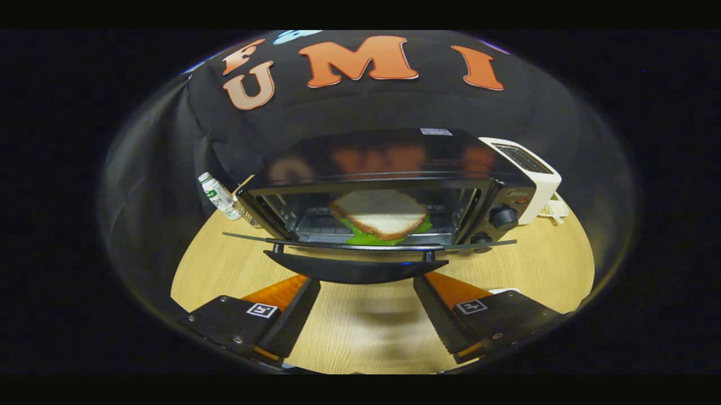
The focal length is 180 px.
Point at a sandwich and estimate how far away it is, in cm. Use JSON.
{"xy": [384, 215], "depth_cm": 28.0}
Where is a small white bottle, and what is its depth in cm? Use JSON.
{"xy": [214, 189], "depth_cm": 41.4}
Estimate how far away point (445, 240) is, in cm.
27.4
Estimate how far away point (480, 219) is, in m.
0.186
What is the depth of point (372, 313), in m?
0.257
